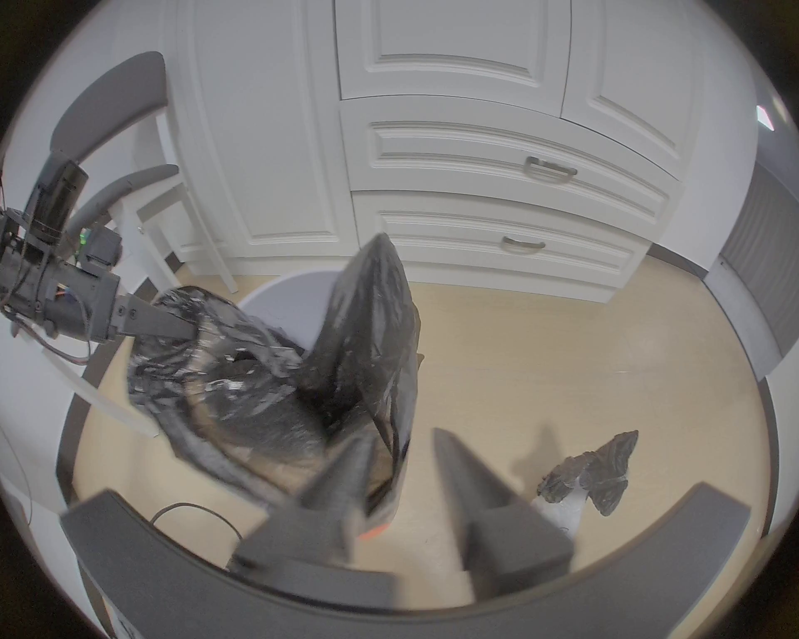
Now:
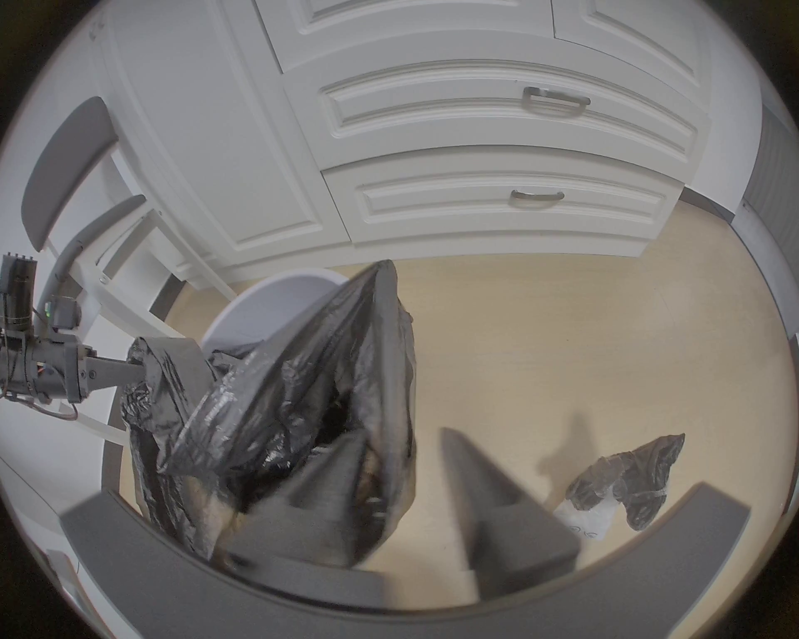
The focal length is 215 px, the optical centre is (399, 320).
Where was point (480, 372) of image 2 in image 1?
[463, 383]
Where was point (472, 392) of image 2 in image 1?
[456, 399]
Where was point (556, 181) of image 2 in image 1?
[540, 233]
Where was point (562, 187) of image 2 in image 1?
[545, 238]
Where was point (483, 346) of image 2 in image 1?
[467, 362]
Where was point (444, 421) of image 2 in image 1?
[435, 422]
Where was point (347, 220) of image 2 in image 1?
[363, 238]
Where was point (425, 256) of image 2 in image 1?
[422, 282]
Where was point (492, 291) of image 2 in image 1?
[477, 318]
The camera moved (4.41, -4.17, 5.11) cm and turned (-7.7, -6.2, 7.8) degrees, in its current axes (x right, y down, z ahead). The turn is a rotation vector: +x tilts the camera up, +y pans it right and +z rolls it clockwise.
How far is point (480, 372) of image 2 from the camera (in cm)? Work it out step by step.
In image 1: (463, 383)
Lens distortion: small
Corrected for the turn = (463, 383) rotated by (7.7, 6.2, -7.8) degrees = (493, 344)
Shift in y = 344 - 372 = -28 px
Pixels from centre = 344 - 320 = 24 px
Depth = (focal length × move down - pixels from centre × move ahead) / shift = (215 × (-4.17) - 24 × 5.11) / (-28) = (-896.55 - 122.64) / (-28) = -1019.19 / (-28) = 36.4 cm
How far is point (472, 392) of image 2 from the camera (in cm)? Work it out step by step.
In image 1: (456, 399)
Lens distortion: small
Corrected for the turn = (456, 399) rotated by (7.7, 6.2, -7.8) degrees = (487, 360)
Shift in y = 360 - 392 = -32 px
Pixels from centre = 360 - 320 = 40 px
Depth = (focal length × move down - pixels from centre × move ahead) / shift = (215 × (-4.17) - 40 × 5.11) / (-32) = (-896.55 - 204.4) / (-32) = -1100.95 / (-32) = 34.4 cm
